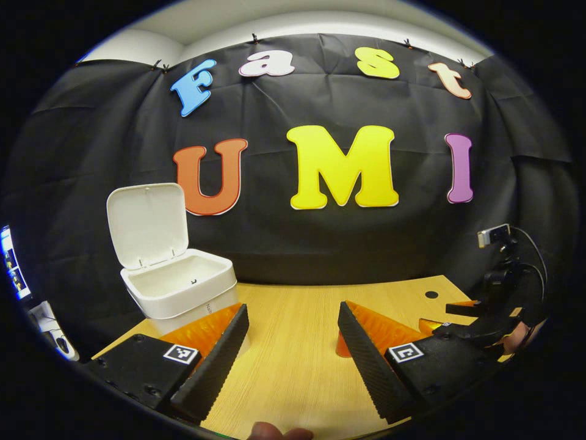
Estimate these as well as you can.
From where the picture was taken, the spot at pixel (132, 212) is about 0.308 m away.
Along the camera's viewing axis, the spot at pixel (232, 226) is 0.677 m out.
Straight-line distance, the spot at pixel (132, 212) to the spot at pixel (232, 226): 0.391 m.
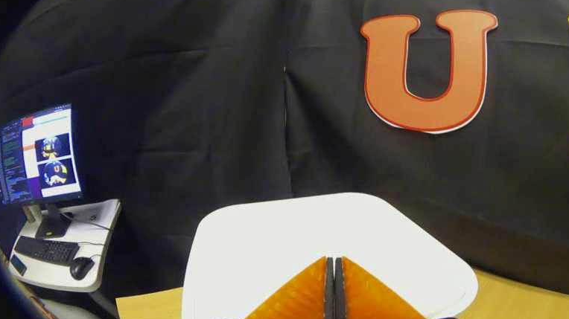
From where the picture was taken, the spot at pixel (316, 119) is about 0.645 m away.
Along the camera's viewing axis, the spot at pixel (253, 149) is 0.733 m out.
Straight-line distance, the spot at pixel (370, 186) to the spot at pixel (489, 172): 0.298 m.
